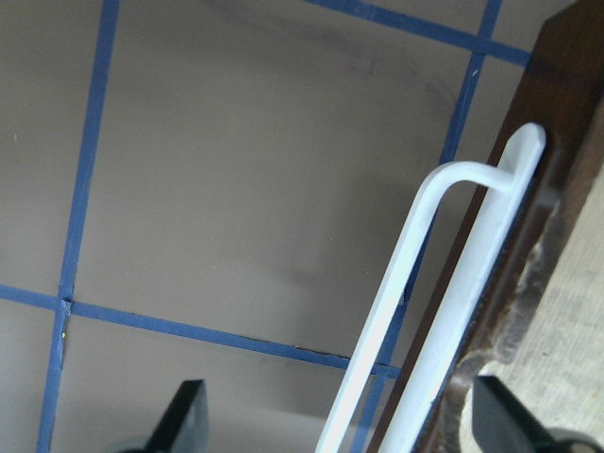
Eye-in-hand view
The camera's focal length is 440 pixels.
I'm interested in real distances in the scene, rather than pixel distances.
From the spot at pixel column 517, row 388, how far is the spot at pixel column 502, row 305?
Roughly 4 in

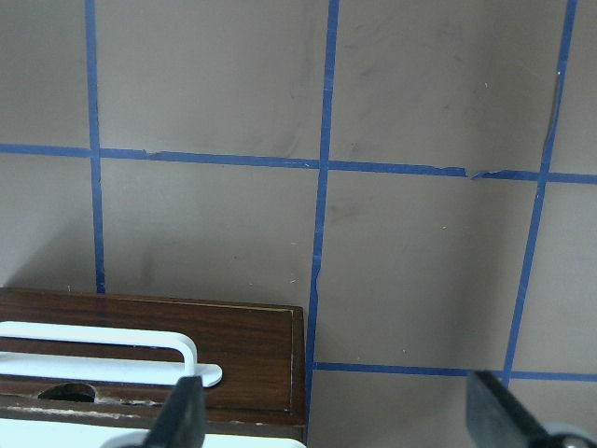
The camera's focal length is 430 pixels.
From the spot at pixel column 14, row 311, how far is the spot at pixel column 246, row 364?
Roughly 10 in

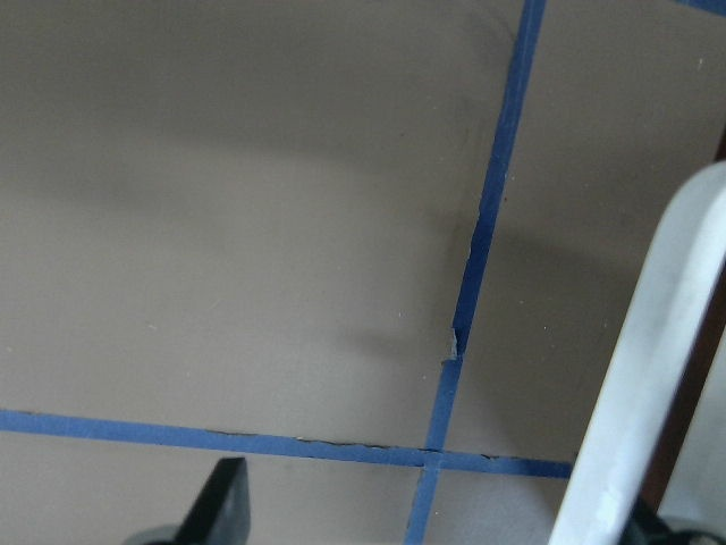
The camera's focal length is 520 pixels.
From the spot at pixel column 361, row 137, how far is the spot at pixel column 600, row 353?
Roughly 7 in

